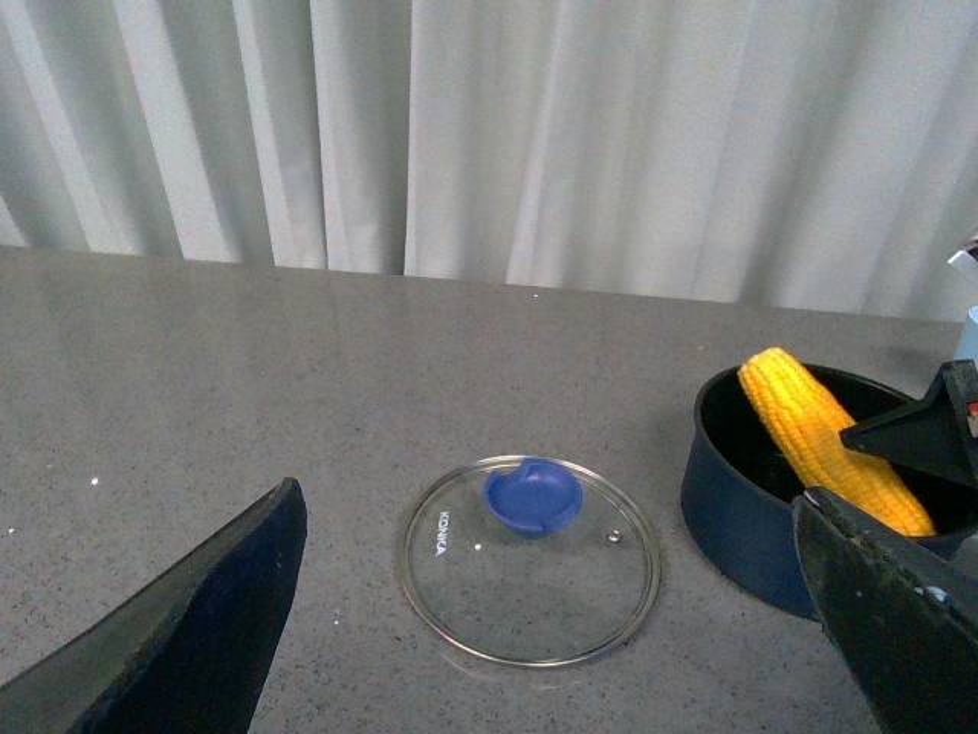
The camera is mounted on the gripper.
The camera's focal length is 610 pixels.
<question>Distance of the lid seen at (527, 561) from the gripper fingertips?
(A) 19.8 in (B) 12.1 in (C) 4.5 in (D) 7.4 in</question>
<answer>(B) 12.1 in</answer>
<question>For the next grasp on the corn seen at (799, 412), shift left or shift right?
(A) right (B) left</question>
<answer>(A) right</answer>
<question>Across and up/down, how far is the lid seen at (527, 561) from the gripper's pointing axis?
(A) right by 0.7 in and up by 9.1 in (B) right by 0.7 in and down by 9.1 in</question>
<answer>(B) right by 0.7 in and down by 9.1 in</answer>
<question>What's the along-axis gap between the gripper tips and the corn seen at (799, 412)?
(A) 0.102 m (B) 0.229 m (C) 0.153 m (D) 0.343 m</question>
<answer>(B) 0.229 m</answer>
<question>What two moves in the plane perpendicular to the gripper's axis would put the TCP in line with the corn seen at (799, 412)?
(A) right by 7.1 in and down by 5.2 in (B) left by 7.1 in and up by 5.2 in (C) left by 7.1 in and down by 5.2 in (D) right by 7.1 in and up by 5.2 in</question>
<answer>(A) right by 7.1 in and down by 5.2 in</answer>
